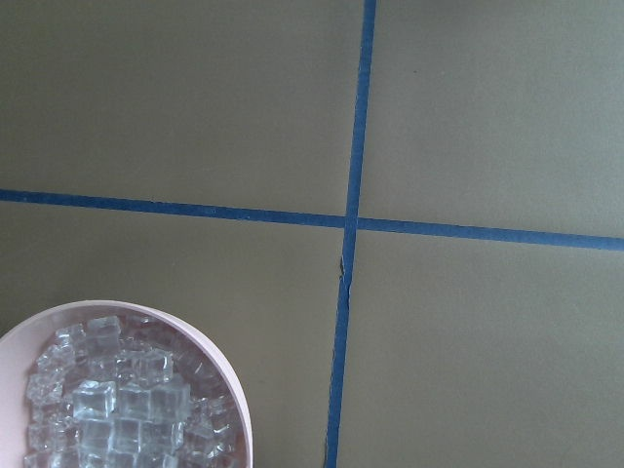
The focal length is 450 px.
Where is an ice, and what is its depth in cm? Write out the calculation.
Position in the image: (94, 397)
Endpoints: (73, 399), (115, 399)
Size in the image = 115 − 73 = 42 px
Actual size ≈ 3.1 cm
Depth = focal length × actual size / size in the image = 450 × 3.1 / 42 = 33.2 cm
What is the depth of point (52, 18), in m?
0.41
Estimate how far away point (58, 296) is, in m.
0.40
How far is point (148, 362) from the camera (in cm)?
33.5
